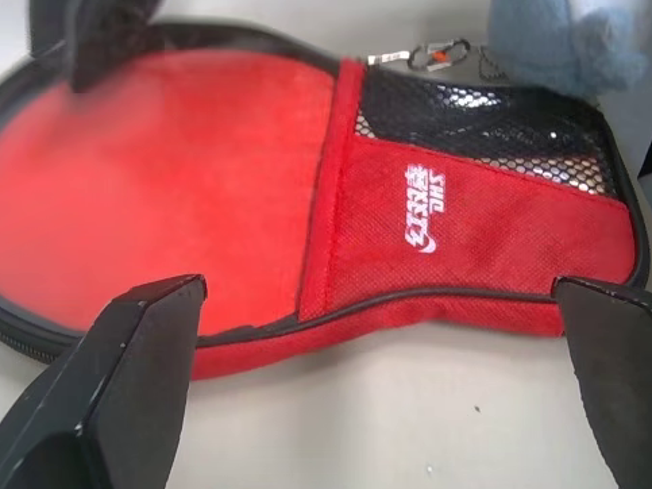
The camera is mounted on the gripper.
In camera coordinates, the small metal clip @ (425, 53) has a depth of 10.8 inches.
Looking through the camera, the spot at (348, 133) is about 8.6 inches away.
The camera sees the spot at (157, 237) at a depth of 7.6 inches.
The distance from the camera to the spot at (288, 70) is 9.5 inches.
